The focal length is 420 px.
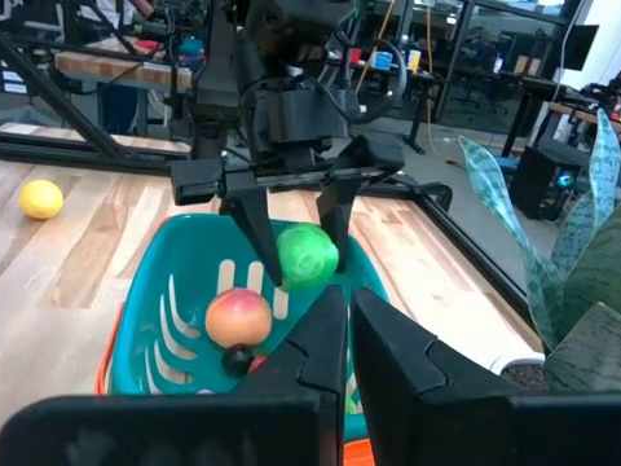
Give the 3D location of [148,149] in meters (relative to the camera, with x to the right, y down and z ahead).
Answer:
(-0.319, -0.164, 0.832)

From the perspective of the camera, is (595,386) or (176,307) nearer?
(595,386)

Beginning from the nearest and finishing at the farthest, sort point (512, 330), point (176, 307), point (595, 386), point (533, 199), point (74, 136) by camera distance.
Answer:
point (595, 386), point (176, 307), point (512, 330), point (74, 136), point (533, 199)

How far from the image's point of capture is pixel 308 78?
0.295m

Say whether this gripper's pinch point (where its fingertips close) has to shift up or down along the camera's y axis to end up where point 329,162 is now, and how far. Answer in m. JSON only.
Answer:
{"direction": "up", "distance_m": 0.072}

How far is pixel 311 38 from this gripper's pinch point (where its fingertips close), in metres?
0.222

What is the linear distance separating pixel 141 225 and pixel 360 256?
366 millimetres

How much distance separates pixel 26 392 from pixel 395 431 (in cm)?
40.3

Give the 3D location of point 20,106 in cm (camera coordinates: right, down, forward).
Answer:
(-155.4, -67.6, 225.2)

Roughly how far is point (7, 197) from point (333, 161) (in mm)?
557

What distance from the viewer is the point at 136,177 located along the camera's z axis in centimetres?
76.2

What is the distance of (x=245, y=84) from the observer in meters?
0.291

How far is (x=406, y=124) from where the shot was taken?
12.771 ft

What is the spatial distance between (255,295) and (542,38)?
4.356 m

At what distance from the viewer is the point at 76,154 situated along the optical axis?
75.5 centimetres

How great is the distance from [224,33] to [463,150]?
457 millimetres

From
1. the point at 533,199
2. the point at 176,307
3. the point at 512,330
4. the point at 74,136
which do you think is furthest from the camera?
the point at 533,199

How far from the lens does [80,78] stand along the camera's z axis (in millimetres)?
1598

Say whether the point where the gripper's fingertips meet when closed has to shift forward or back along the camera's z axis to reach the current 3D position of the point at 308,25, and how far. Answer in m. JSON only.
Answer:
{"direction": "forward", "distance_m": 0.155}

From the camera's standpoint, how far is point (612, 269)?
23.2cm

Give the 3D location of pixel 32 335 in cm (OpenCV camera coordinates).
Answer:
(-27.2, 10.1, 41.4)

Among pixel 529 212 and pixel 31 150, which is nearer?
pixel 31 150

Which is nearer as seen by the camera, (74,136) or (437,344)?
(437,344)

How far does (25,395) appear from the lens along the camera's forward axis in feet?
1.175

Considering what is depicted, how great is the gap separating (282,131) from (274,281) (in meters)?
0.108

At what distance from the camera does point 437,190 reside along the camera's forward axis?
3.013ft

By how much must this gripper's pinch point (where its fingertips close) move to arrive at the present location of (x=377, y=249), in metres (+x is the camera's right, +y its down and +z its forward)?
(0.099, 0.008, 0.592)
